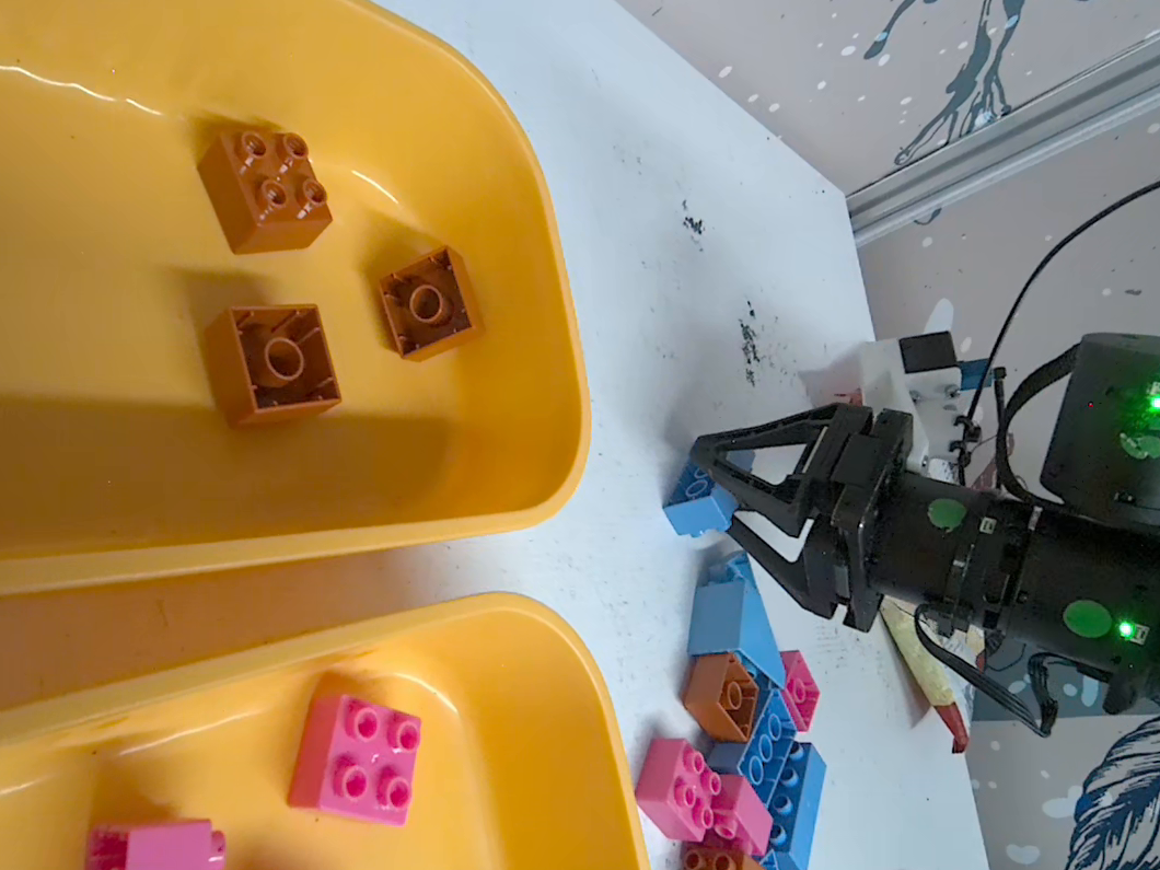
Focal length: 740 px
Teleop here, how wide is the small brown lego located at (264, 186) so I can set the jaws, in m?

0.036 metres

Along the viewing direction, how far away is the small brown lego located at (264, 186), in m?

0.241 metres

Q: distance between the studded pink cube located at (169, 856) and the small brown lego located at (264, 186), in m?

0.186 metres

